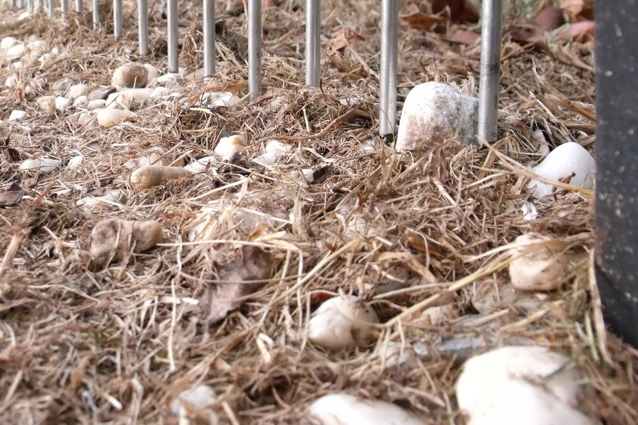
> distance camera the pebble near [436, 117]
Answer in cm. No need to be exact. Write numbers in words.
forty-six centimetres
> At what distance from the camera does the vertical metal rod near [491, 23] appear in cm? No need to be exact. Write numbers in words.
forty-five centimetres
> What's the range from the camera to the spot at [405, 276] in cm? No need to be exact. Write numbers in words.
thirty-nine centimetres
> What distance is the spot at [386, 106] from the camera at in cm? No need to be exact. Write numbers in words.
forty-nine centimetres
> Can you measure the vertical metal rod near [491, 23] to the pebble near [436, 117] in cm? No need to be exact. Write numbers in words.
four centimetres
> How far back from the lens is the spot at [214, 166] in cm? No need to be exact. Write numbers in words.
forty-eight centimetres
